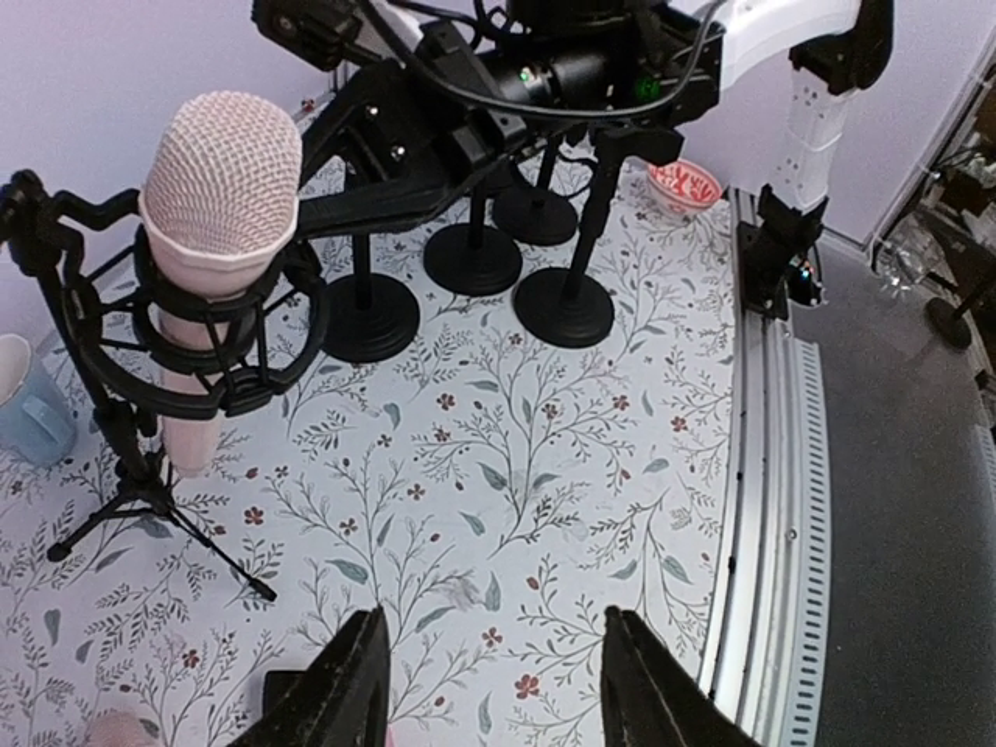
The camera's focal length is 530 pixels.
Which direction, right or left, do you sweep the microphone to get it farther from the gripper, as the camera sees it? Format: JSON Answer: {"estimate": "left"}
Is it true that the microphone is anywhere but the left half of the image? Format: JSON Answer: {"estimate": "no"}
